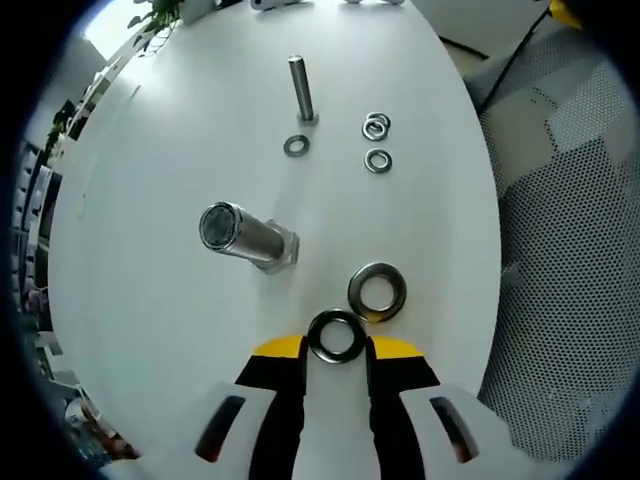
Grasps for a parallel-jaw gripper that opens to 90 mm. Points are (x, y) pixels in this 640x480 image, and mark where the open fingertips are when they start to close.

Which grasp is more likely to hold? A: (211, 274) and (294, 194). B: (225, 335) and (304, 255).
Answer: A

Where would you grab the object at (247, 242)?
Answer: [[243, 184], [272, 302]]

